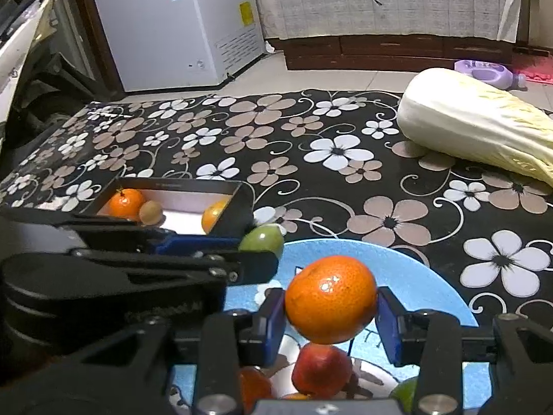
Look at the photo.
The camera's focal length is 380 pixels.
Operator: Let me know whether the orange seen at [332, 298] exceeds 0.07m in width.
Robot: nope
Operator: Estimate the camera's range to the red fruit seen at [323, 370].
Robot: 0.193m.
